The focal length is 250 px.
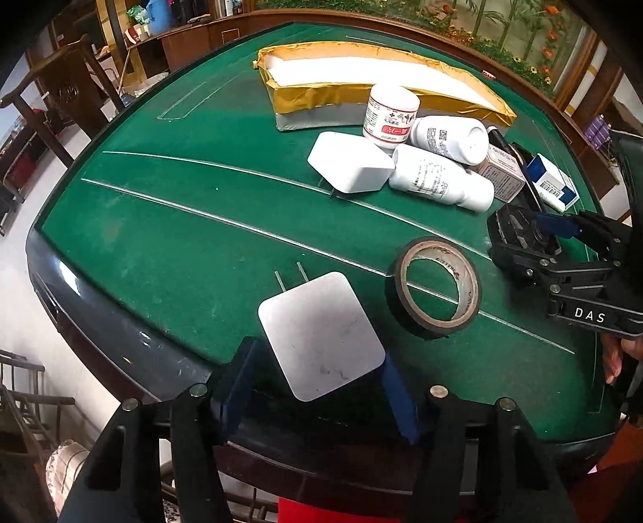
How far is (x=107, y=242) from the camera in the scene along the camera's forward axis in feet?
0.465

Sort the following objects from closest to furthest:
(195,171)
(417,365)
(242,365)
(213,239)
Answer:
(242,365) → (417,365) → (213,239) → (195,171)

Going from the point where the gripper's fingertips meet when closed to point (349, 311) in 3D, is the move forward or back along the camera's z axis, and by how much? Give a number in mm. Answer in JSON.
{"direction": "back", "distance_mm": 20}

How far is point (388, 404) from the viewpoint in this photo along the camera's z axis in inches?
4.53

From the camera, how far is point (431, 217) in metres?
0.160

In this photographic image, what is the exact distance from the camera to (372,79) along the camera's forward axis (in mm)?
236

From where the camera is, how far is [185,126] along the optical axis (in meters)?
0.196

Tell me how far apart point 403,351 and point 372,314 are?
0.027 m

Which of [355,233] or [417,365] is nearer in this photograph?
[417,365]

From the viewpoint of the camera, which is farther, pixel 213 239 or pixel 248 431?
pixel 213 239

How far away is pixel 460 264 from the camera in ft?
0.433

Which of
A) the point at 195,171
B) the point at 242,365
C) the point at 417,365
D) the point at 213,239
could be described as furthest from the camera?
the point at 195,171

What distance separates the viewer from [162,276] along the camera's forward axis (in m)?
0.135

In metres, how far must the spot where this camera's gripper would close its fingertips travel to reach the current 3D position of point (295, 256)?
0.050

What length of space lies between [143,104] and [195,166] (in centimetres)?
23.5

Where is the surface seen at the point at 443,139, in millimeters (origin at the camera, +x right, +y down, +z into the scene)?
(84, -91, 131)

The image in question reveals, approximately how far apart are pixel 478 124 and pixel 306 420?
0.672 feet

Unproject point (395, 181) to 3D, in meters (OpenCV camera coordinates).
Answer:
(0.052, -0.063, 0.150)

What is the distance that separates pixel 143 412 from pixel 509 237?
0.227 meters

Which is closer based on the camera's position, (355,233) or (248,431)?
(248,431)

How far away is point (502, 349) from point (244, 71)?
436 millimetres

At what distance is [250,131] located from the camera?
189mm

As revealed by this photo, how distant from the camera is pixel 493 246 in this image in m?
0.148

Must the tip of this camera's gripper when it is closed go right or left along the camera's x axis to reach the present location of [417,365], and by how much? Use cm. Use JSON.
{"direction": "right", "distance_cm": 5.6}

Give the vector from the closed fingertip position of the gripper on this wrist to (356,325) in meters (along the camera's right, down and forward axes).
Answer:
(0.018, -0.013, -0.022)

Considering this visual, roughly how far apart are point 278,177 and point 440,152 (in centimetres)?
11.9

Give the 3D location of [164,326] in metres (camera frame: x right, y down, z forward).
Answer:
(-0.090, 0.030, 0.123)
